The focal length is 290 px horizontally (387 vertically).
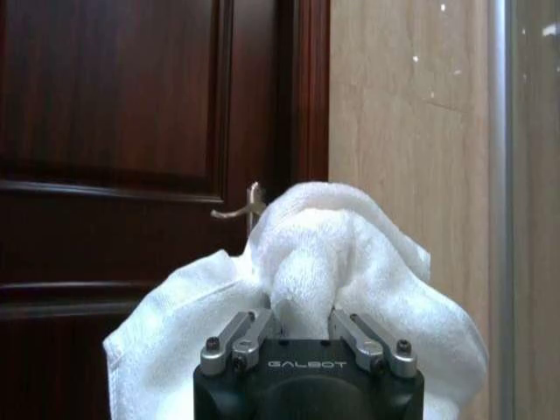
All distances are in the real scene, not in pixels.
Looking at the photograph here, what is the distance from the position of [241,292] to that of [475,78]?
841 mm

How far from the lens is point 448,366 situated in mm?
211

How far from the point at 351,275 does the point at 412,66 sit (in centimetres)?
63.0

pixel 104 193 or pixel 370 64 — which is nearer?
pixel 104 193

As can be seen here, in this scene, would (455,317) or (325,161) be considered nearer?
(455,317)

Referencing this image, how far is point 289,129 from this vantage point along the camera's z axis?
2.049 feet

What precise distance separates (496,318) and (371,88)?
1.837ft

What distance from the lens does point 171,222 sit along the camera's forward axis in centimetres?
61.6

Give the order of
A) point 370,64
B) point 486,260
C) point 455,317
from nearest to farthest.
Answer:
point 455,317 < point 370,64 < point 486,260

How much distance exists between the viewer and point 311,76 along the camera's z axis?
59.6 cm

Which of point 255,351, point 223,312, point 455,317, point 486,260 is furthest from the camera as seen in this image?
point 486,260

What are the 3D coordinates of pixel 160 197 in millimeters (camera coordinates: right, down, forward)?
(-264, -25, 610)

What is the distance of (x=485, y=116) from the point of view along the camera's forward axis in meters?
0.768

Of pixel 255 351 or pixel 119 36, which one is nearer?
pixel 255 351

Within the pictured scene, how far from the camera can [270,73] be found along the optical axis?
2.248 ft

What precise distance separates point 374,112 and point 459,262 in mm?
367

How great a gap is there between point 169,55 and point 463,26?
0.739m

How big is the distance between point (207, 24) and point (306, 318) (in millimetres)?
631

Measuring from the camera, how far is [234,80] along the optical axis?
660mm

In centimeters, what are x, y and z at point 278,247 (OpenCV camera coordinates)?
(-0.4, 1.8, 19.6)

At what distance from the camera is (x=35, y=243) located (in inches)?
21.37

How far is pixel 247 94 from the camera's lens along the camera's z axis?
0.668m

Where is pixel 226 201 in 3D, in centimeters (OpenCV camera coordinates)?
(-13.1, -1.9, 65.2)
